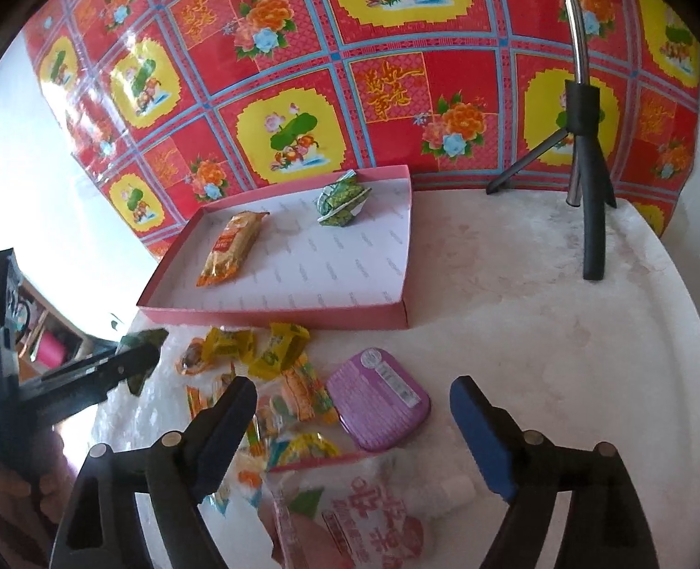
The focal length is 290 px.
Camera-wise, the white table near (564, 362) or the pink pouch near (350, 516), which is closer?
=> pink pouch
So how far away from us is the purple tin near (380, 400) in this picture in centimetres? Leave out the unit.
=> 14.5
Length of the straight line joining the pink pouch near (350, 516) and the purple tin near (380, 400) in centimetres? Leave out the unit.
=> 6.6
What is the depth value of the spot at (350, 349) in centimetres? Leave out the unit.
=> 19.0
Which object lies further away from the lens, the spot at (272, 196) or the black tripod near (588, 185)?
=> spot at (272, 196)
Where along the depth axis is the spot at (596, 335), counting from the camera in centimetres? Leave out the unit.
=> 14.1
Distance of the spot at (538, 182) from the lens in centimetres? Leave out the unit.
=> 24.6
